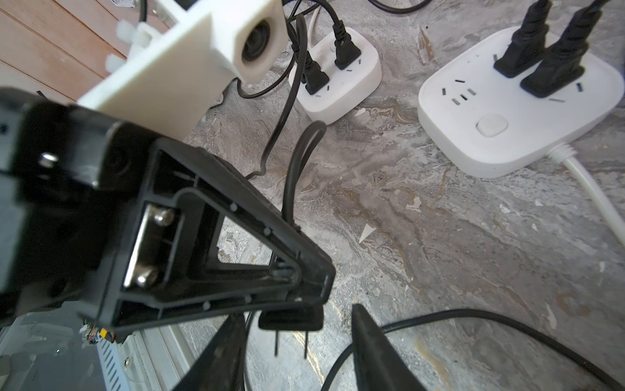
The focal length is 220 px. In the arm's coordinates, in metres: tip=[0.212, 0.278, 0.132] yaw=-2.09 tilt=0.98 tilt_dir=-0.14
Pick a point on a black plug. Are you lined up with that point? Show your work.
Black plug: pixel (526, 49)
Spot straight below the gripper: (301, 317)
Error right in the image: about 0.143 m
Error up in the image: about 0.160 m
Image right, in the arm's axes = (cos(yaw), sin(yaw)) = (cos(-2.09), sin(-2.09)) = (-0.496, -0.868)
Image up, in the arm's axes = (-sin(yaw), cos(yaw)) = (0.868, -0.496)
Move = error right * image right + error up * image up = 0.143 * (-0.496, -0.868) + 0.160 * (0.868, -0.496) = (0.068, -0.203) m
New position = tip + move = (0.212, 0.278) + (0.068, -0.203) = (0.280, 0.075) m
Length of the move = sqrt(0.068^2 + (-0.203)^2) = 0.214 m
Lined up (within 0.02 m)? 0.214 >= 0.02, so no
